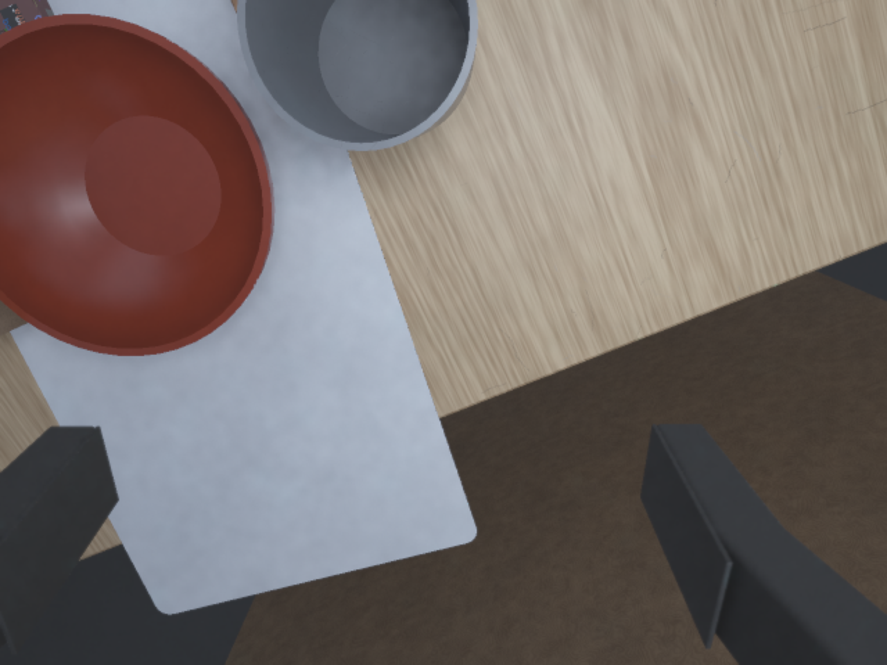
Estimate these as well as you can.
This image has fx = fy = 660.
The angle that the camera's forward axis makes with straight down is 18 deg.
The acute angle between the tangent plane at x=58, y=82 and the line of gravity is 44 deg.
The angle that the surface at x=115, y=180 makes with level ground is 0 deg.
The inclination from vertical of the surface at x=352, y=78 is 90 deg.
